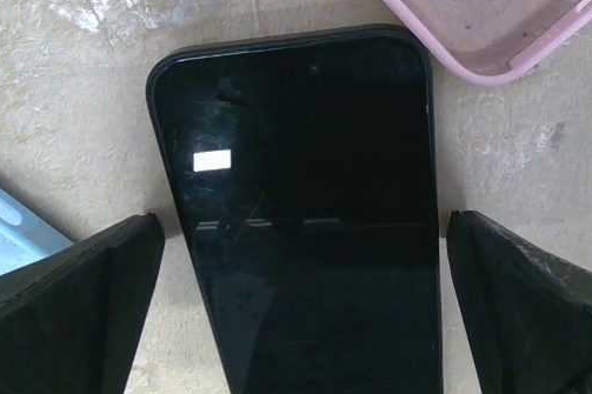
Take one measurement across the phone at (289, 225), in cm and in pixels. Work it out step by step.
Real size ≈ 7.1 cm
Edges: (183, 231), (437, 219)
Size in the image = √((437 - 183)² + (231 - 219)²) = 254 px
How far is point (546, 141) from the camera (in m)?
0.142
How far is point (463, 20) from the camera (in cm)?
12.5
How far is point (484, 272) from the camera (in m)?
0.118
